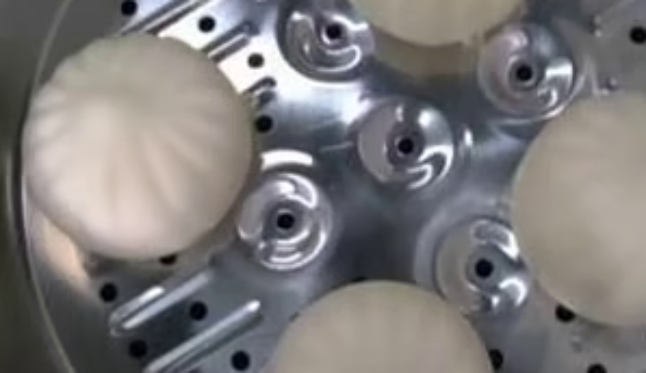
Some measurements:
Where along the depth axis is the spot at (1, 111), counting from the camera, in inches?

9.9 inches

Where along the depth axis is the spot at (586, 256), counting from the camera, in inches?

8.5 inches

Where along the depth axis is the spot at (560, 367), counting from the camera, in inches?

9.4 inches

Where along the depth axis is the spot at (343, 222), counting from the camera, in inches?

10.1 inches

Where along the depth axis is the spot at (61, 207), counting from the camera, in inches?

9.1 inches

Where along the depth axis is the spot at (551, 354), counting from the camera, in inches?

9.5 inches

